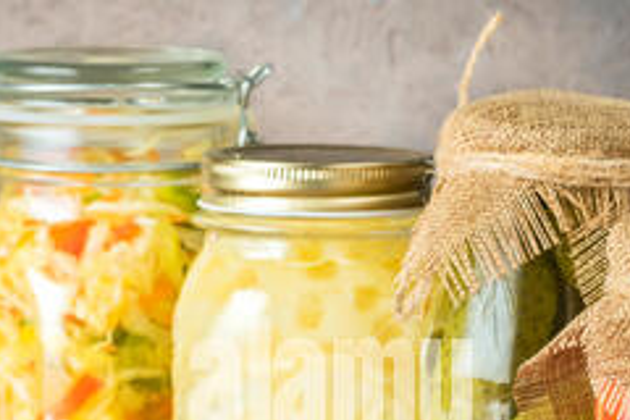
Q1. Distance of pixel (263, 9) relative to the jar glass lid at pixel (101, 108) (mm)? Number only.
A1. 192

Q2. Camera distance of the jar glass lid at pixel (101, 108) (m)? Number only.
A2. 0.924

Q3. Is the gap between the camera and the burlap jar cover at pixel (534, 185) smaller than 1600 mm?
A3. yep

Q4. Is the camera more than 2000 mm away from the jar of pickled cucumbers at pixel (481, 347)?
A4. nope

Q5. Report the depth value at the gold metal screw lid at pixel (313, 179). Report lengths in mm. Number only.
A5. 862

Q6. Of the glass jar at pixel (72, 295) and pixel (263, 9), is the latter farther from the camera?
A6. yep

